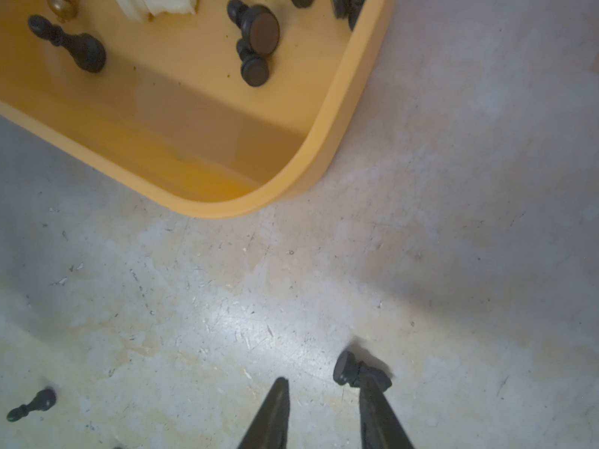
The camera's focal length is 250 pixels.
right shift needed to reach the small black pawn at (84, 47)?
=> No.
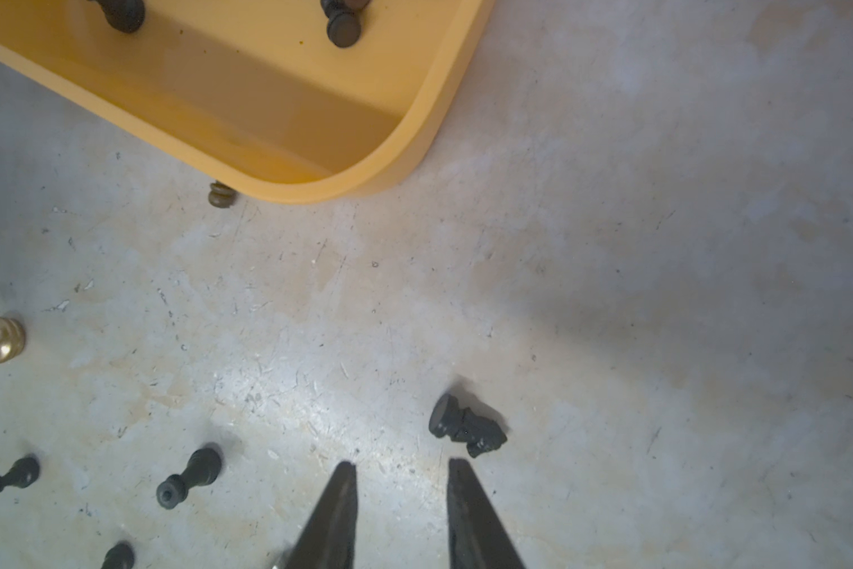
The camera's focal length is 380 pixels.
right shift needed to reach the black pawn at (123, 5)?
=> No.
